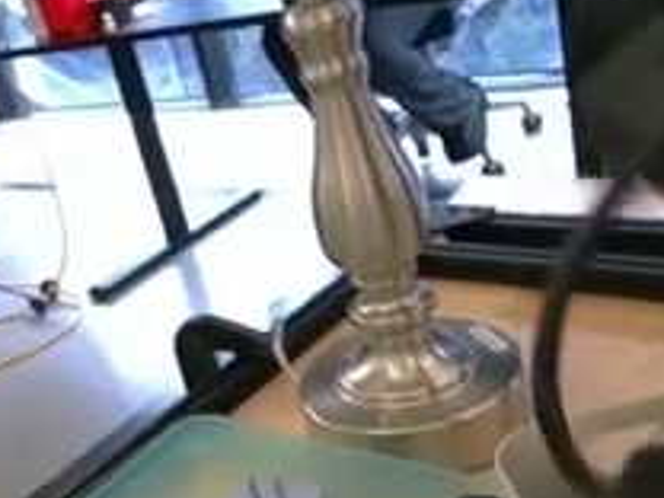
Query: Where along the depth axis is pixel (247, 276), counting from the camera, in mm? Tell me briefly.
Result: The estimated depth of pixel (247, 276) from the camera is 3033 millimetres.
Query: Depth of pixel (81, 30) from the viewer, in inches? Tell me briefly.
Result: The z-distance from the camera to pixel (81, 30) is 105.2 inches.
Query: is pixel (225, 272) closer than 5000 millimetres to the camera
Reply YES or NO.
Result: YES
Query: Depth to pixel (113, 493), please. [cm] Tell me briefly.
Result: The camera is separated from pixel (113, 493) by 50.4 centimetres.
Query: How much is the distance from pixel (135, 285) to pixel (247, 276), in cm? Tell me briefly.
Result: In the real scene, pixel (135, 285) and pixel (247, 276) are separated by 36.0 centimetres, point to point.
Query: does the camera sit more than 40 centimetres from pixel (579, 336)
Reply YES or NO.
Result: YES
